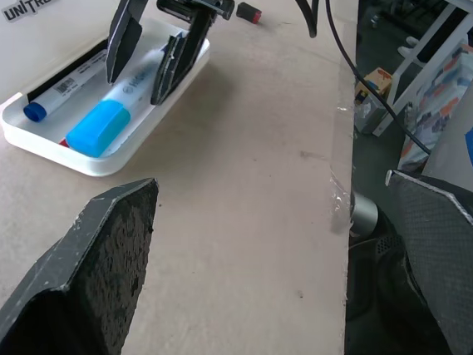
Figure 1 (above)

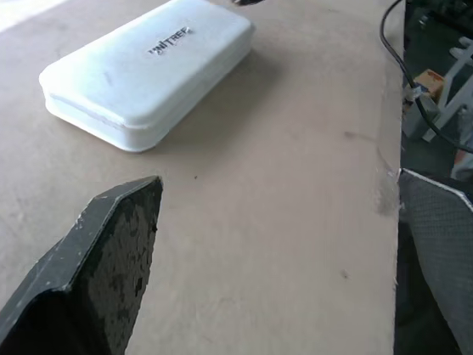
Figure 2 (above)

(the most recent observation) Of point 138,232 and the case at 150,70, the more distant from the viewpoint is the case at 150,70.
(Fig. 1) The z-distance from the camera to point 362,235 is 16 in.
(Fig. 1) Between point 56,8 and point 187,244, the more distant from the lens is point 56,8.
